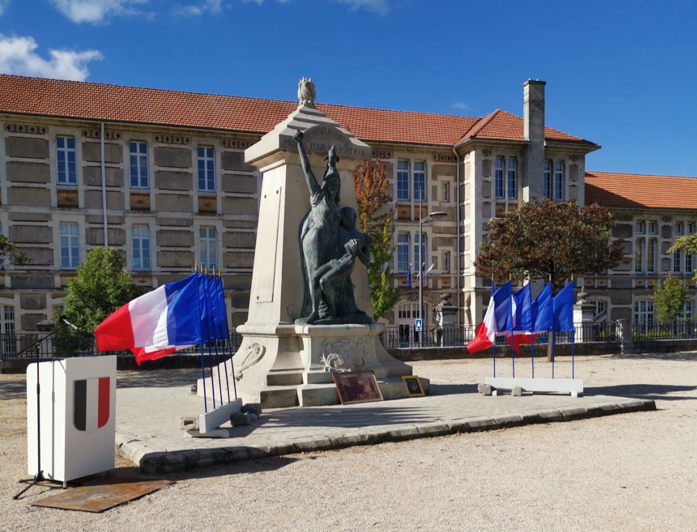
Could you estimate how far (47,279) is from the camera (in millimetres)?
27328

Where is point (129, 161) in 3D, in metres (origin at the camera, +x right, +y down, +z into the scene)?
(-9.66, -4.58, 28.25)

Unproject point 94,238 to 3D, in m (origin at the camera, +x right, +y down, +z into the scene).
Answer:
(-11.10, -1.20, 28.06)

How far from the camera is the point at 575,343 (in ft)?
79.1

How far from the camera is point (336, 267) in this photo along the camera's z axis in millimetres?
10133

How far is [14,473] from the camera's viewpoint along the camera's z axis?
21.2ft

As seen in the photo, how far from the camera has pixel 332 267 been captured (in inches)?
400

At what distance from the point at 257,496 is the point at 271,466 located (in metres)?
1.03

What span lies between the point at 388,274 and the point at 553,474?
19985 millimetres

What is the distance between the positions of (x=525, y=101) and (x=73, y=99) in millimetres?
21450

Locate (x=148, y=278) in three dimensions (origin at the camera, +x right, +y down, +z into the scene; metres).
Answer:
(-8.92, 0.54, 28.58)

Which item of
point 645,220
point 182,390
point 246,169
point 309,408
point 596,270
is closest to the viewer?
point 309,408

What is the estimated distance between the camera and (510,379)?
1145 cm

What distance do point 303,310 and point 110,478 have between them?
15.8 feet

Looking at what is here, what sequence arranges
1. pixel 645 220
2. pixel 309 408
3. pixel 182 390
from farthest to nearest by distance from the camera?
pixel 645 220, pixel 182 390, pixel 309 408

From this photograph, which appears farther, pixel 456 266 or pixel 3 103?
pixel 456 266

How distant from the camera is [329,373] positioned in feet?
33.1

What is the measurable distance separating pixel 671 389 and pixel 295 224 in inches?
355

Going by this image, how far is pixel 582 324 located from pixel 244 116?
58.1 ft

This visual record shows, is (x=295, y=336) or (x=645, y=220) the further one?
(x=645, y=220)

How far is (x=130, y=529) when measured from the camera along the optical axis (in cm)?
475

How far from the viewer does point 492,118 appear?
111 ft

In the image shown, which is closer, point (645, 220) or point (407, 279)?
point (407, 279)
